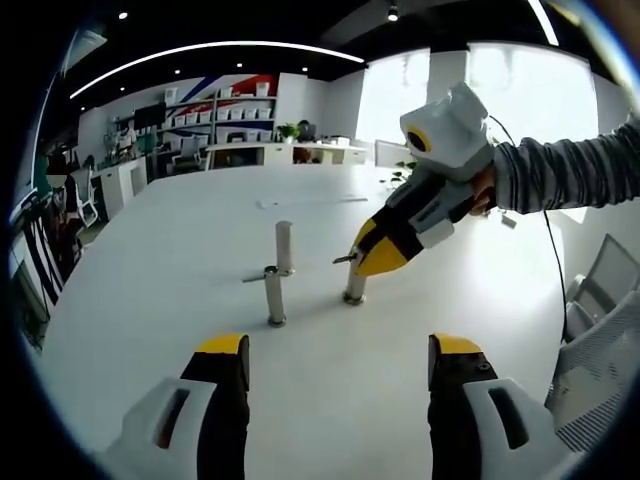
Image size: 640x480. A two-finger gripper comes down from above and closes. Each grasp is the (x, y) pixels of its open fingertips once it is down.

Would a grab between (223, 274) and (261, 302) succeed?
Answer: No

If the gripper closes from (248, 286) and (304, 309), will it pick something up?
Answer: Yes

